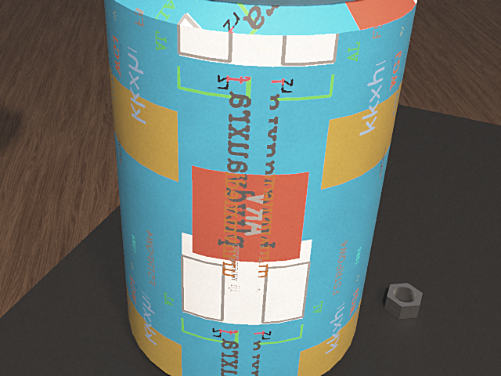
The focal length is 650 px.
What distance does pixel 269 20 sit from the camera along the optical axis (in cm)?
14.5

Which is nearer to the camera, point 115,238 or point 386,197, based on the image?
point 115,238

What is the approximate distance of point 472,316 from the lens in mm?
254

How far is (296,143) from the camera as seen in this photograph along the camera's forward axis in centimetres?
16.0

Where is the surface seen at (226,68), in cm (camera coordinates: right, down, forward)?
(-0.6, -2.8, 14.9)

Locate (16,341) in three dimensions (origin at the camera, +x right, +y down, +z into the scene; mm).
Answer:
(-84, 55, 233)

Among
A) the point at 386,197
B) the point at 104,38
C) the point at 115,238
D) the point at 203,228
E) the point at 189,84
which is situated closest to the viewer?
the point at 189,84

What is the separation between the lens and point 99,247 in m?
0.279

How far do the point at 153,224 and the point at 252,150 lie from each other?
0.140 feet

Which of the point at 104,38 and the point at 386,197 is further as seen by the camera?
the point at 104,38

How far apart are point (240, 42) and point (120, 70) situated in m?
0.040

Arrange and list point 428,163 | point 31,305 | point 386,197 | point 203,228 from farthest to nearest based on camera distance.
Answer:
1. point 428,163
2. point 386,197
3. point 31,305
4. point 203,228

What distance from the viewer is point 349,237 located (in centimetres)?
18.9

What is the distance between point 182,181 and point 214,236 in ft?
0.060

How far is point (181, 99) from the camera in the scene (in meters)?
0.157

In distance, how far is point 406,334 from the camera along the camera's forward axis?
0.801ft

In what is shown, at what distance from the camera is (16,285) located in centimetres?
95.6

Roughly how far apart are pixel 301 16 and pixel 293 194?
46 mm

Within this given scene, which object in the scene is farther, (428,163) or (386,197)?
(428,163)

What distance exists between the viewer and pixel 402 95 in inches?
62.66

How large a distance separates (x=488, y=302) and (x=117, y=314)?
0.148 metres

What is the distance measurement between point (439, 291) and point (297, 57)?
0.154 m

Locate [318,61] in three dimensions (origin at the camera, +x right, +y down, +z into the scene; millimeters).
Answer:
(16, -29, 150)
